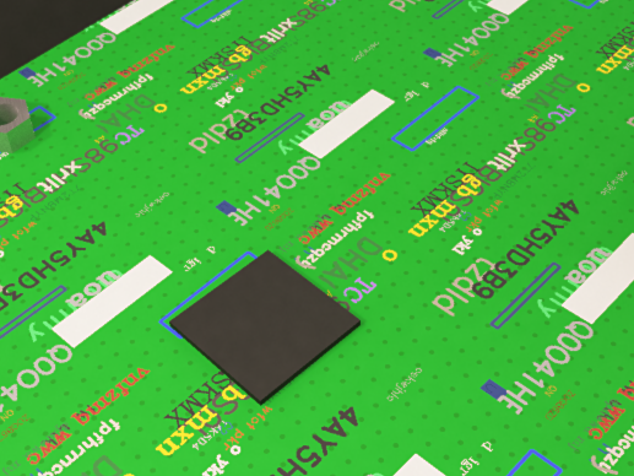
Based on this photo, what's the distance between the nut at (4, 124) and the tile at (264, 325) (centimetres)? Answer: Around 24.1 cm.
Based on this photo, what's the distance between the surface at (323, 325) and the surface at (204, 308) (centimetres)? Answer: Around 6.5 cm.
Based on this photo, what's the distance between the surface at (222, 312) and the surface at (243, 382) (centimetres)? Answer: Around 4.7 cm.
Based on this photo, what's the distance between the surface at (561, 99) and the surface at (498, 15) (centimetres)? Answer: Around 9.6 cm.
